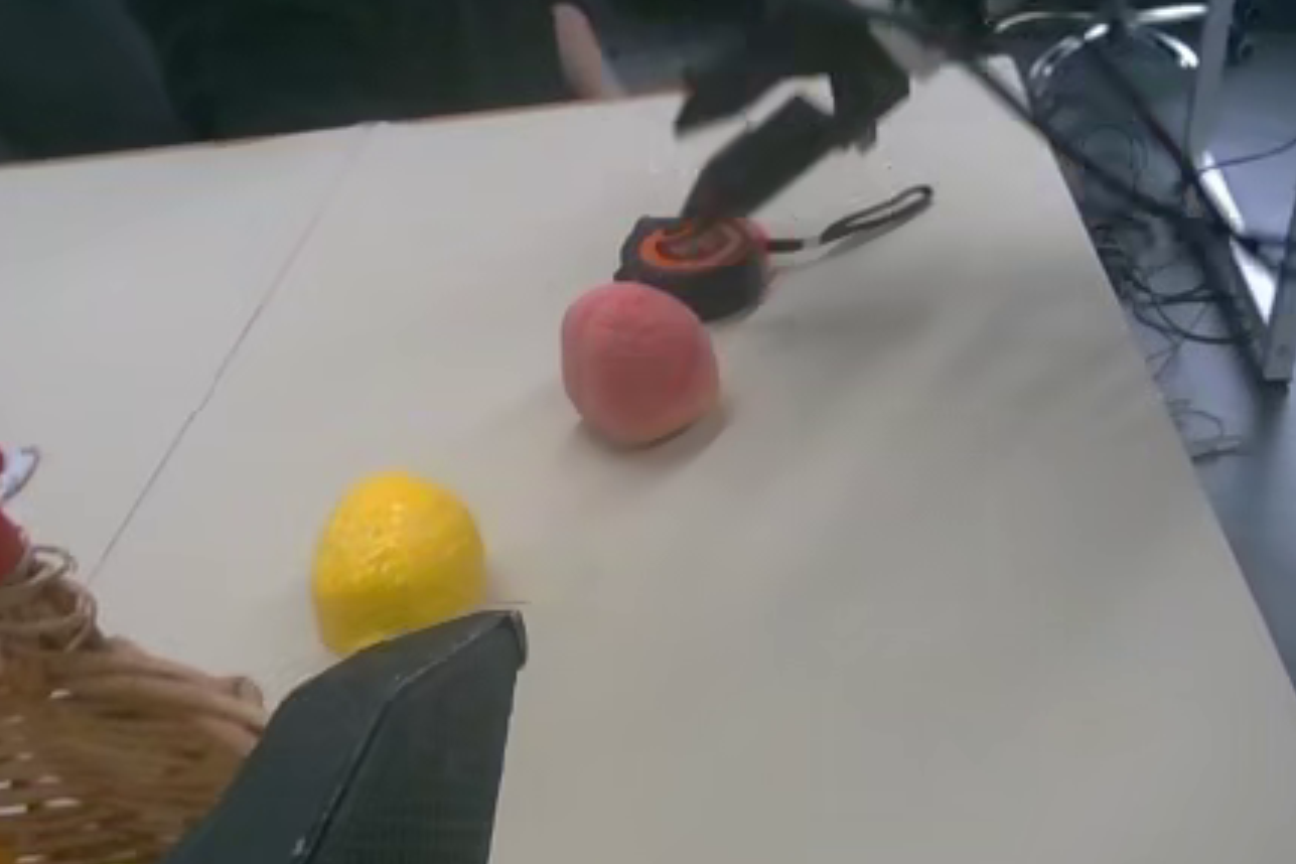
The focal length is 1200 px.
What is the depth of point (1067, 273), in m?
0.528
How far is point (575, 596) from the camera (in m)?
0.406
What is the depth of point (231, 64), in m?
0.912
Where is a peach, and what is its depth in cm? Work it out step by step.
Pixel: (635, 351)
Endpoints: (640, 285), (640, 445)
Apparent size = 445 - 285 = 160 px
Physical size ≈ 5.9 cm
Distance from the camera = focal length * physical size / apparent size = 1200 * 5.9 / 160 = 44.2 cm
